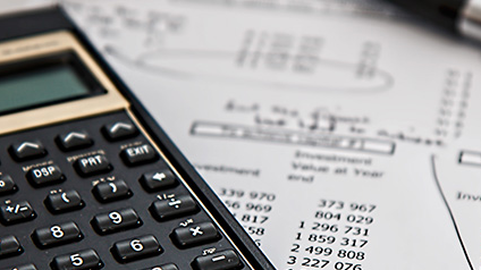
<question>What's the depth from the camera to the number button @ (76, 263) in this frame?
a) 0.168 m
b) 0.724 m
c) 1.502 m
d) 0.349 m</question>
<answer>d</answer>
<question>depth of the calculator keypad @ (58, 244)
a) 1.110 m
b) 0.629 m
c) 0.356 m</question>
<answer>c</answer>
